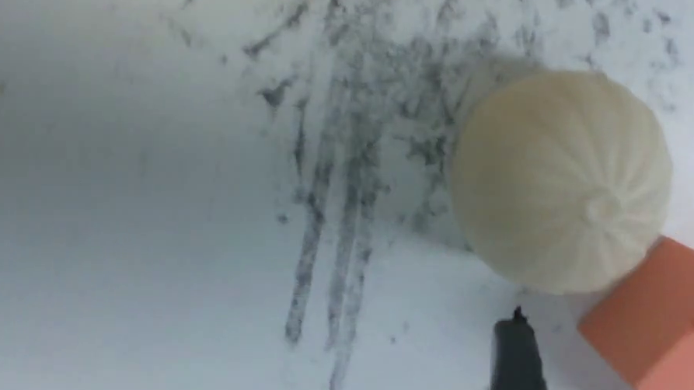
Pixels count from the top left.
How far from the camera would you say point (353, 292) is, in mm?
194
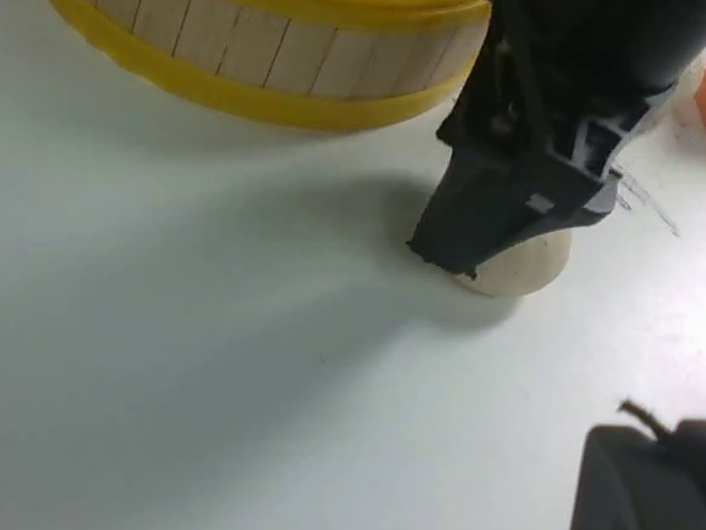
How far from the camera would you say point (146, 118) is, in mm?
415
